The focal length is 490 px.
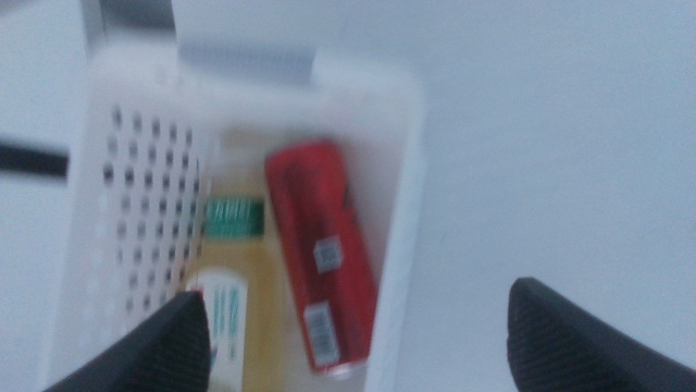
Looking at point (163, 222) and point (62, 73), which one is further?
point (62, 73)

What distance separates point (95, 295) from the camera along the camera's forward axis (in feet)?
0.954

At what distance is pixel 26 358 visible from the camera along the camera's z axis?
0.465m

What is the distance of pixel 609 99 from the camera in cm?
32.1

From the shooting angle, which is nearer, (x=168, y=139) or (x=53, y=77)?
(x=168, y=139)

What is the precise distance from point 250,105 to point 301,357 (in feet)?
0.609

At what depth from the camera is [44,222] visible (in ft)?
1.556

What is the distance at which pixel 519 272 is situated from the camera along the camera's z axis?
1.082ft

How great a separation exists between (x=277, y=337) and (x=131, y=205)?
135mm

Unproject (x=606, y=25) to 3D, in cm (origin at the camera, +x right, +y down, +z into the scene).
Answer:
(17.0, -11.2, 32.6)

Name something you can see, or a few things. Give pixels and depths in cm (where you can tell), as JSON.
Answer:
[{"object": "red soda can", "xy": [324, 256], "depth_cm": 32.6}, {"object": "dustbin", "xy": [405, 207]}, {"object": "yellowish tea bottle", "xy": [232, 299], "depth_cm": 32.5}]

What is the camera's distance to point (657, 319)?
30.2cm

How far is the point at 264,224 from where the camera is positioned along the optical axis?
0.354m

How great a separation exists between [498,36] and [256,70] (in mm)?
183

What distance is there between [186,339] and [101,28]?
1.578ft

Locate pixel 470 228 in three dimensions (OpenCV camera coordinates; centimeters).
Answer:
(8.5, 2.2, 34.2)

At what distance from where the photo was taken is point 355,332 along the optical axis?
316 mm

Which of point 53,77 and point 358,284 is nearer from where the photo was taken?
point 358,284
